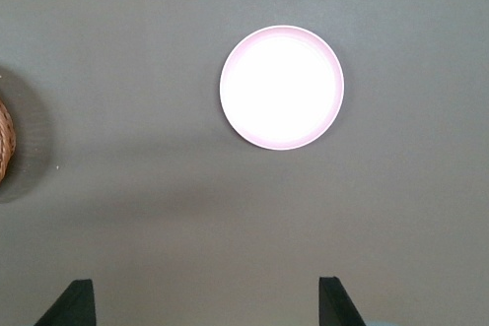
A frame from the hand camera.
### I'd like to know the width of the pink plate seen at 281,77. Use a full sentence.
From the image, the width of the pink plate seen at 281,77 is estimated at 19.6 cm.

